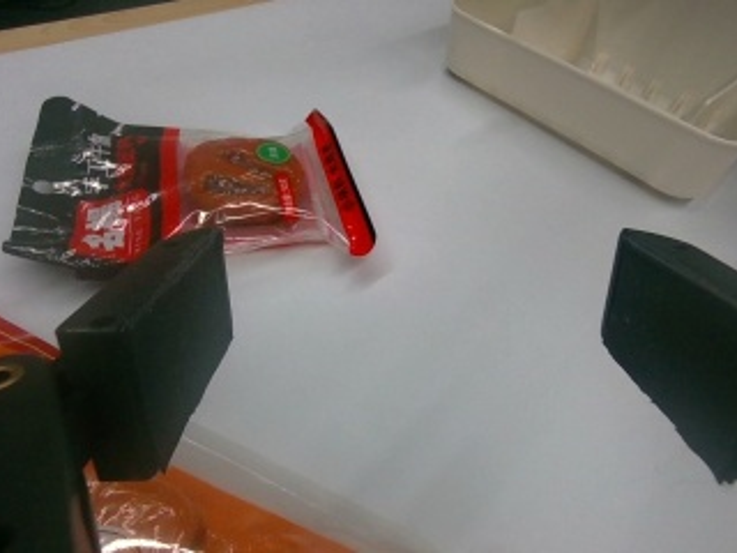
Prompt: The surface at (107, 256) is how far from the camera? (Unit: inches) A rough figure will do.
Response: 8

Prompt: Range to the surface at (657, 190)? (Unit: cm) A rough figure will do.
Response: 33

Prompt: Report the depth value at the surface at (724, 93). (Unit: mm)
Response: 348

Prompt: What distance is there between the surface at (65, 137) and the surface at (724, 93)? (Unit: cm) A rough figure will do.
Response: 42

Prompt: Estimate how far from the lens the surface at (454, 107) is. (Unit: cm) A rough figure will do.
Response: 37

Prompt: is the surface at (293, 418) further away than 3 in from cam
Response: yep

